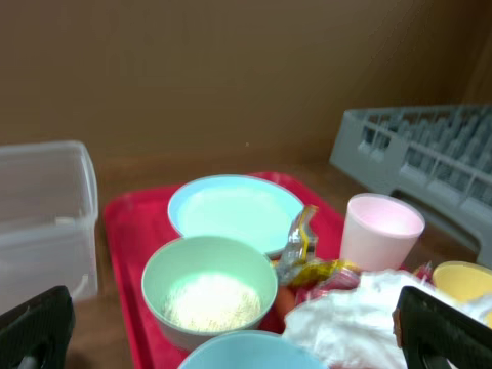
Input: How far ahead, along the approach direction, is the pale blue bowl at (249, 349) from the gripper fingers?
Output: 9.8 cm
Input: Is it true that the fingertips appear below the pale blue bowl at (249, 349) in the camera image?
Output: no
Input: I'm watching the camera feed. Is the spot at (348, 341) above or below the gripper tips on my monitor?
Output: below
